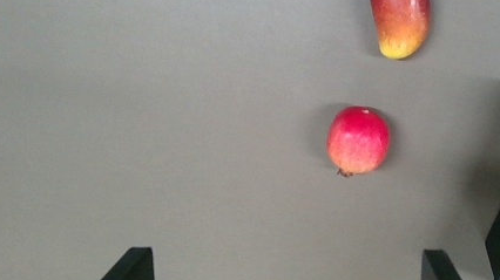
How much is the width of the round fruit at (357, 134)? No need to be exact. Just about 7cm.
